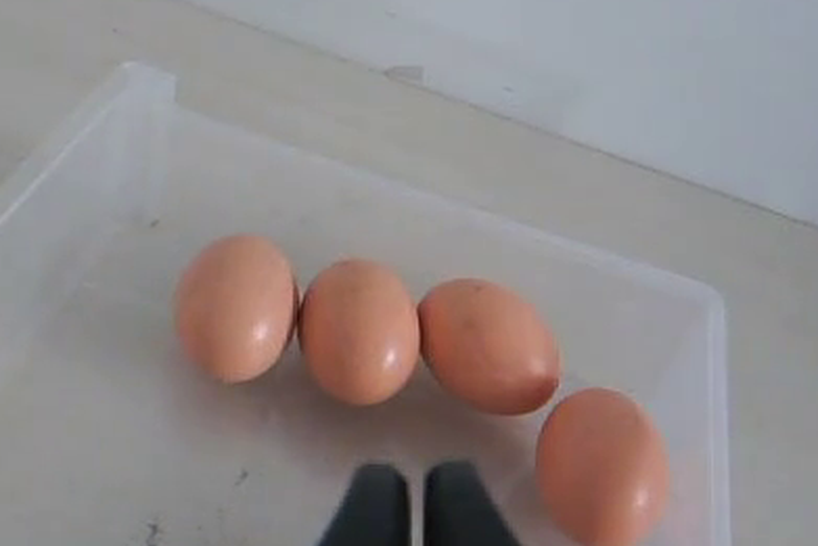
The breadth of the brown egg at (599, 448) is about 48 millimetres.
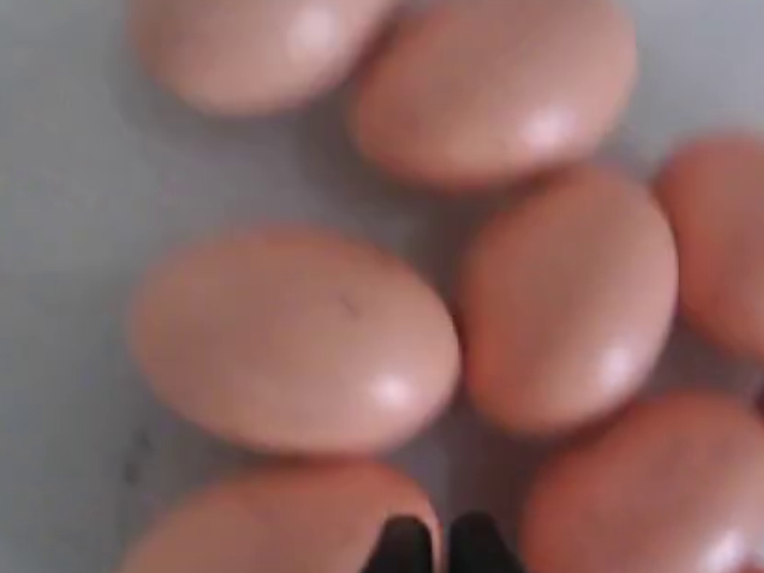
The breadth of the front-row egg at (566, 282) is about 41 millimetres.
